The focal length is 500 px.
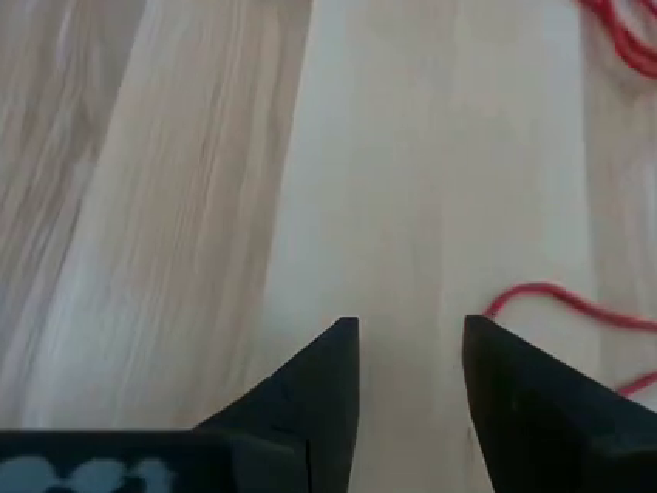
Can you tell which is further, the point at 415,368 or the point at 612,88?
the point at 612,88

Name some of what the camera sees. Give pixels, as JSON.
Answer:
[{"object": "red band", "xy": [650, 325]}]

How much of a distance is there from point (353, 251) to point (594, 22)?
0.13 metres

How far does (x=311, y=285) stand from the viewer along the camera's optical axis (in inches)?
5.00

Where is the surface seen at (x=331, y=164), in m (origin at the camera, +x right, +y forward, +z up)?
(0.001, 0.138, 0.022)

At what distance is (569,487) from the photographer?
6.0cm

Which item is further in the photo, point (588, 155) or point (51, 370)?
point (588, 155)

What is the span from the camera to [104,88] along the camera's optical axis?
13.5cm

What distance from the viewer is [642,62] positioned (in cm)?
16.7

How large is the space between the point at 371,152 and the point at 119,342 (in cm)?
8.0

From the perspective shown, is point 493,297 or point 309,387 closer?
point 309,387

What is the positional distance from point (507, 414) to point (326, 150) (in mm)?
86

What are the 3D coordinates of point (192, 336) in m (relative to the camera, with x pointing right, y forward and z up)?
(-0.031, 0.119, -0.021)

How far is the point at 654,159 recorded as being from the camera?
0.16 meters

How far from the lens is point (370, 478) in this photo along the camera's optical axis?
11.5cm

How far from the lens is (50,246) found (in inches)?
4.76

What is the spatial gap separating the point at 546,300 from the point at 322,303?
63 mm

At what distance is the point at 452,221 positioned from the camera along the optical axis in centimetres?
13.9
